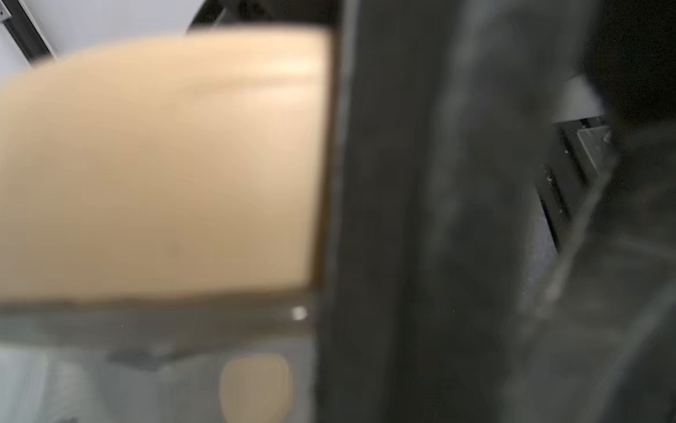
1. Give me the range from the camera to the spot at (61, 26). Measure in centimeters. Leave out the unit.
56.9
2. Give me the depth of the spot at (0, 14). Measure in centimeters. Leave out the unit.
52.4
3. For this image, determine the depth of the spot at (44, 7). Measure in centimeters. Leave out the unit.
55.2
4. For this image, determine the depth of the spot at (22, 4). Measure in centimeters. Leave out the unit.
54.6
